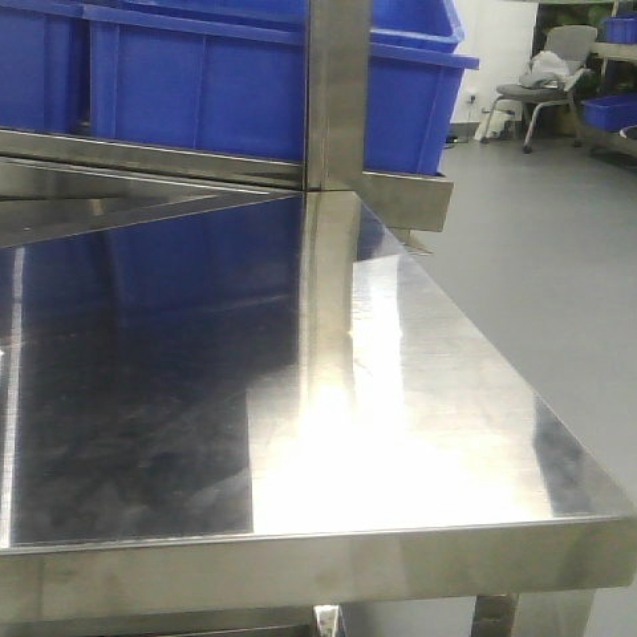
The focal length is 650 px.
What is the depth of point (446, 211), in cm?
84.3
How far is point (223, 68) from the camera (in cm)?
79.1
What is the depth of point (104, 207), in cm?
76.6
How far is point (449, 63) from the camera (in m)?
0.793
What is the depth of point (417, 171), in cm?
84.5
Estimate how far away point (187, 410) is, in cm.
34.5
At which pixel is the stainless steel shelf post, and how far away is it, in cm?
(339, 32), 70.6 cm
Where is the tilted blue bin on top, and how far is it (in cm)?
(433, 25), 87.2 cm
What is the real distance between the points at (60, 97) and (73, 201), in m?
0.206
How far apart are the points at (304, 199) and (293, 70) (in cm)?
15.8
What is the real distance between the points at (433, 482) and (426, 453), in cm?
2.1
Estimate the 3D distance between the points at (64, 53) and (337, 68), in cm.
37.1
